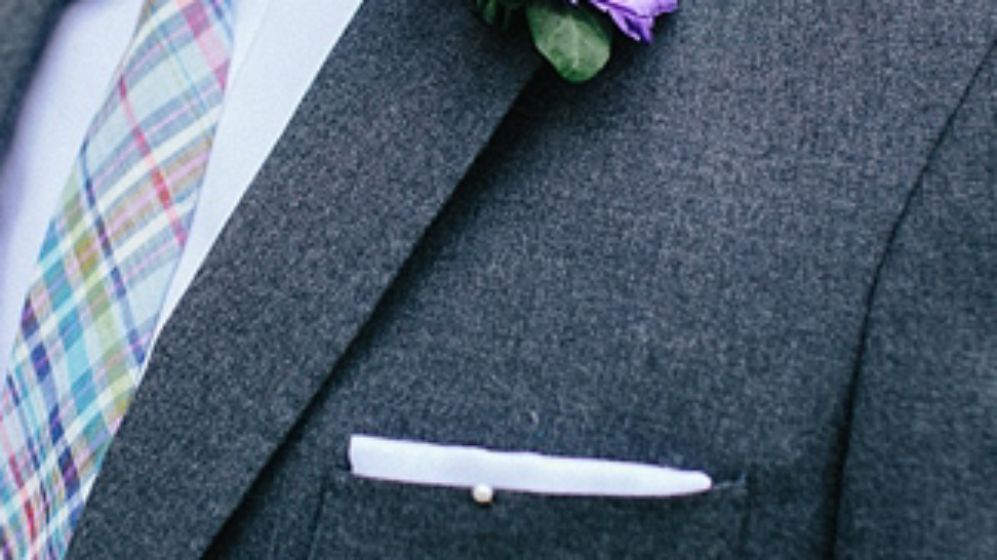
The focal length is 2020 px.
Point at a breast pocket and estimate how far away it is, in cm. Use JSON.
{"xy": [524, 549], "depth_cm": 47.3}
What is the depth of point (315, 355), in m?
0.484
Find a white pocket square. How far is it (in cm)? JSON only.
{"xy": [515, 472], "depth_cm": 47.5}
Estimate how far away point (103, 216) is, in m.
0.540
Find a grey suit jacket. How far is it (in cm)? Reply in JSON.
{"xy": [567, 287], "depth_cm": 49.1}
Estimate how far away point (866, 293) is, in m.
0.482
